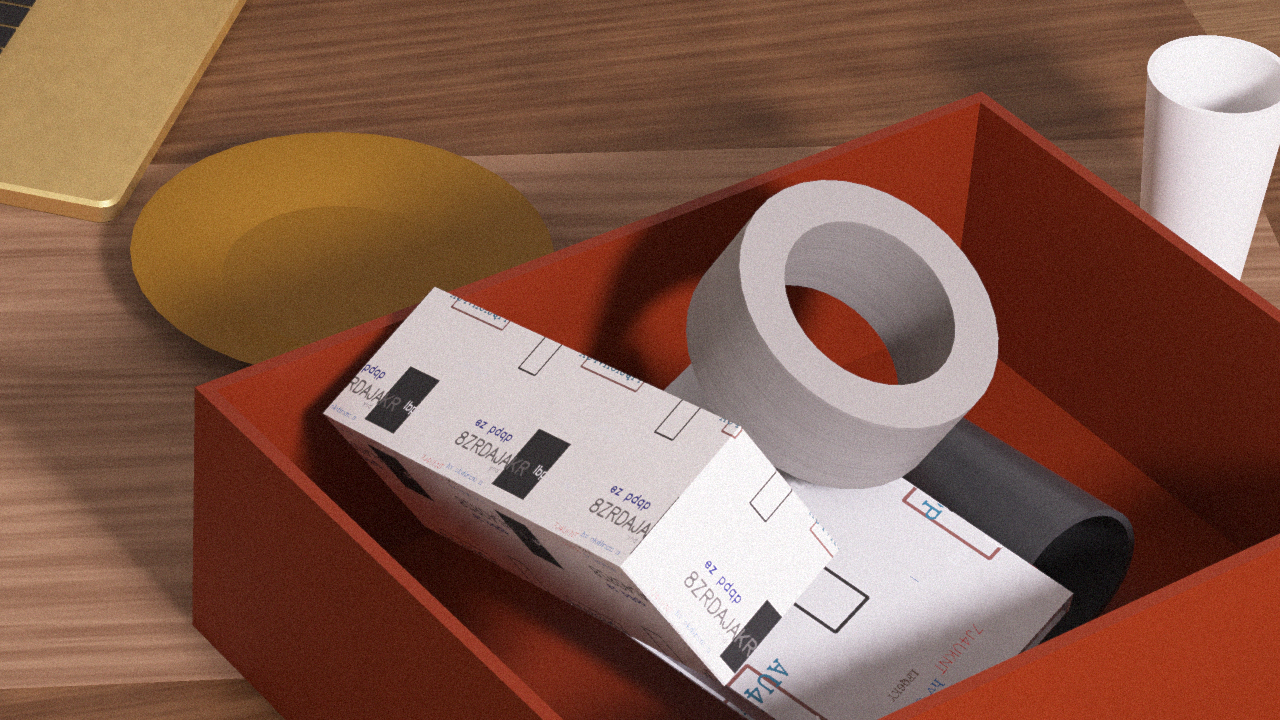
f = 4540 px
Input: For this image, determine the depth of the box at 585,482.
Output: Close to 1.66 m.
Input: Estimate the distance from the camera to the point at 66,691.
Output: Roughly 1.79 m from the viewpoint.
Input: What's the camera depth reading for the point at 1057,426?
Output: 1.96 m.
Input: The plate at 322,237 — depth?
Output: Roughly 2.04 m from the viewpoint.
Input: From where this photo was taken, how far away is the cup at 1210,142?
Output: It's roughly 1.98 m from the lens.
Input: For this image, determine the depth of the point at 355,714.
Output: Somewhere near 1.73 m.
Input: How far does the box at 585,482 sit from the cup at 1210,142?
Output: It's about 0.44 m.
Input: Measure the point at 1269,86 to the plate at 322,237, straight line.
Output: Straight line: 0.43 m.
